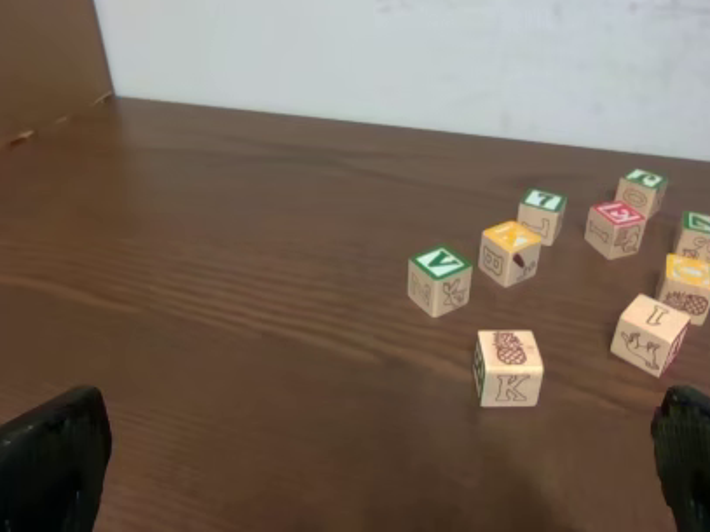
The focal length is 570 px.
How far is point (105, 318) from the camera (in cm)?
36.2
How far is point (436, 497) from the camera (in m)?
0.259
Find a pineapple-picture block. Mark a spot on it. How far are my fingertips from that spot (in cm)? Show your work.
Where the fingertips would meet: pixel (372, 419), depth ~ 9.5 cm
Pineapple-picture block: pixel (506, 367), depth ~ 28.8 cm
Forward = object depth - fingertip depth = 28.8 - 9.5 = 19.3 cm
Right of the fingertips ~ 6.7 cm
Down from the fingertips ~ 4.2 cm
Total distance = sqrt(forward**2 + right**2 + down**2) = sqrt(19.3**2 + 6.7**2 + 4.2**2) = 20.9 cm
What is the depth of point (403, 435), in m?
0.288
